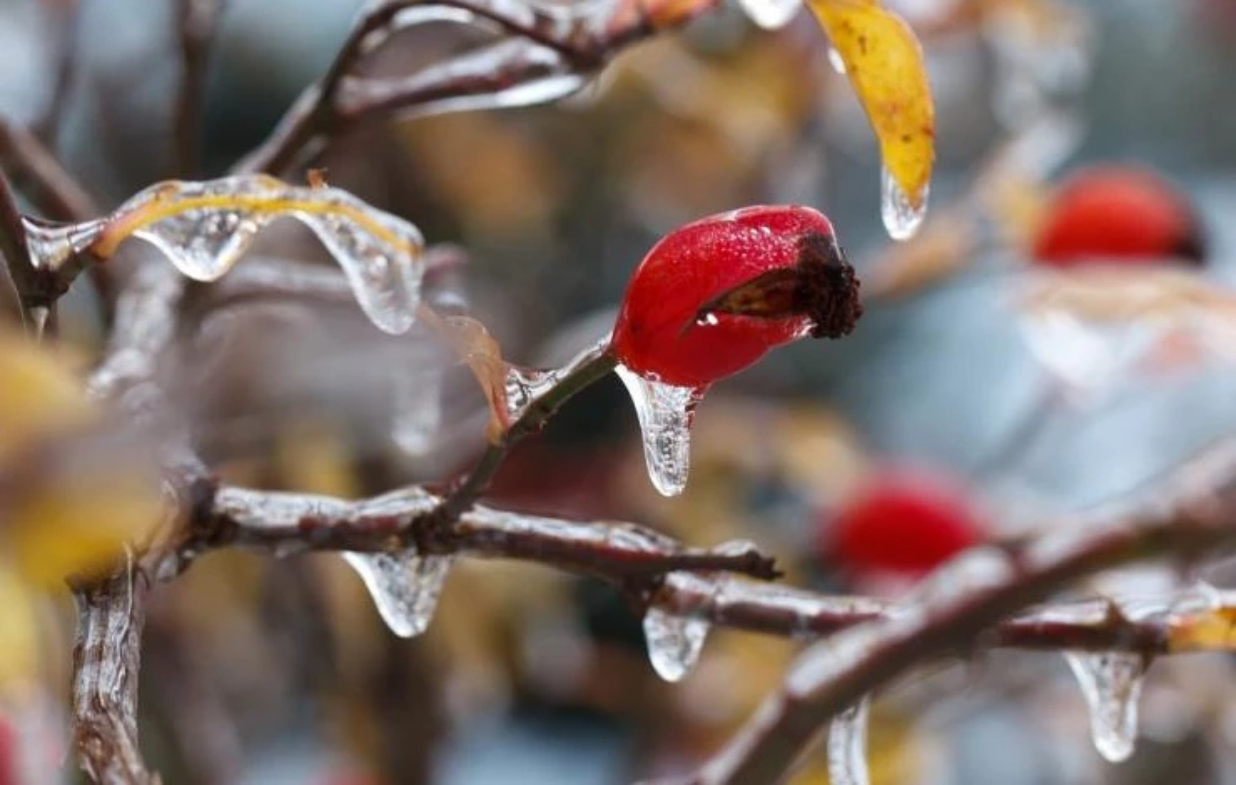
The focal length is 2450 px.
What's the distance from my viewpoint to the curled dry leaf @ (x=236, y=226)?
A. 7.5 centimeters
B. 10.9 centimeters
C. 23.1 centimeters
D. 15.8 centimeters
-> D
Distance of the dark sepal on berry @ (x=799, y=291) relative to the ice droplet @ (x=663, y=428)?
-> 1.5 centimeters.
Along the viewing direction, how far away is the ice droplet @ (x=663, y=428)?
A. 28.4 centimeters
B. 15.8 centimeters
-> B
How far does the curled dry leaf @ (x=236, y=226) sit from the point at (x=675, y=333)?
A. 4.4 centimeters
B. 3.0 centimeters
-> B
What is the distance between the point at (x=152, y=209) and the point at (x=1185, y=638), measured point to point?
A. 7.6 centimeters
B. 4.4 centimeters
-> A
